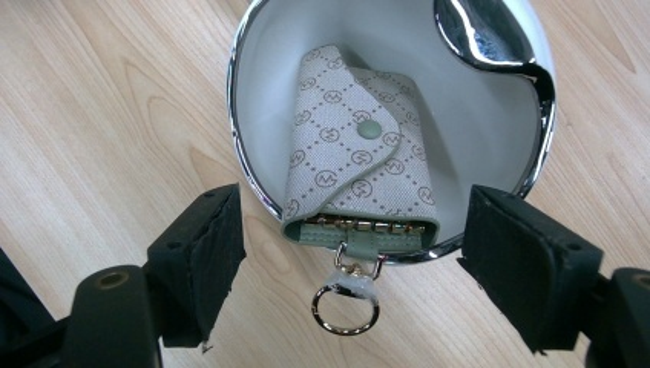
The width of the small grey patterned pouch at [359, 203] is 58 millimetres.
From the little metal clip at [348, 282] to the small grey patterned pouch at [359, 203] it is 32 millimetres.
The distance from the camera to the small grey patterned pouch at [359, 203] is 131 millimetres.
